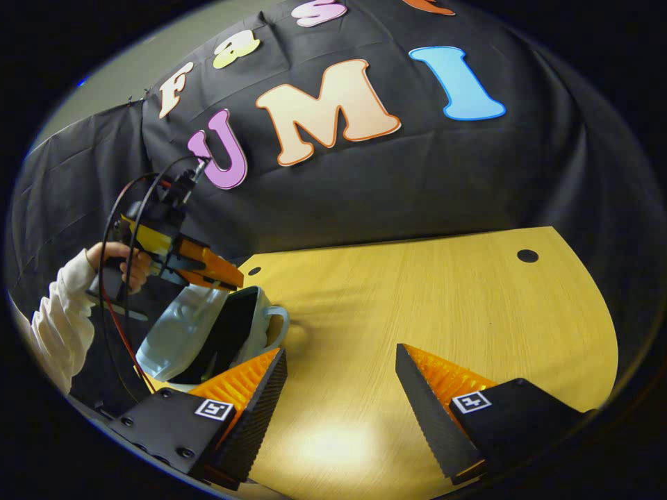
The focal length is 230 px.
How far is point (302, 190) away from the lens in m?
0.668

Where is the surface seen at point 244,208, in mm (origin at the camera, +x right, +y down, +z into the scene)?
(-330, -176, 773)

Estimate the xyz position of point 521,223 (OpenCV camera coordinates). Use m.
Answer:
(0.561, -0.099, 0.490)

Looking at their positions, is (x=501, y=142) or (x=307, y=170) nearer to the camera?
(x=501, y=142)

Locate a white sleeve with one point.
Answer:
(60,312)

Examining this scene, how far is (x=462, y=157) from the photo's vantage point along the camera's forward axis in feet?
1.523

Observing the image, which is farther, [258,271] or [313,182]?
[258,271]

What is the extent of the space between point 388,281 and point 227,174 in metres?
0.665

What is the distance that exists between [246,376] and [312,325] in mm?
379

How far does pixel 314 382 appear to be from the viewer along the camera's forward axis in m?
0.330

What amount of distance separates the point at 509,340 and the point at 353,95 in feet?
2.390

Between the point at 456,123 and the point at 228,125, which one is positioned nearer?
the point at 456,123

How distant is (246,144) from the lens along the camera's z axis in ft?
2.061

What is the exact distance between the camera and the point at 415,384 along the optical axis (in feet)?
0.312

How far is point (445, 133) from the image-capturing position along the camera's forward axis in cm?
44.9

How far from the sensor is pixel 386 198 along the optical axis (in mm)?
602

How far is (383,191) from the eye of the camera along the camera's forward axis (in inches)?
23.36

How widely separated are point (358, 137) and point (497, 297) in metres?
0.548
